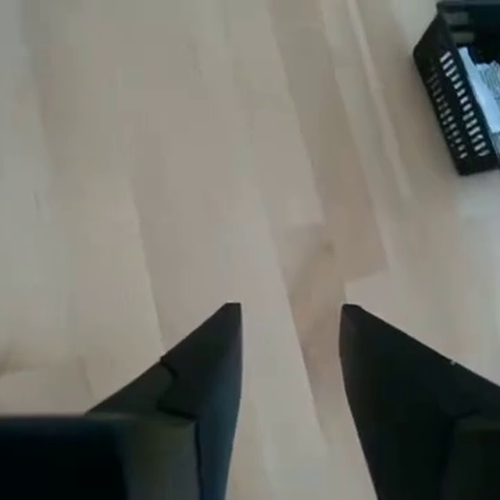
| range to the black basket at (485, 27) from gripper tips | 17.6 in |
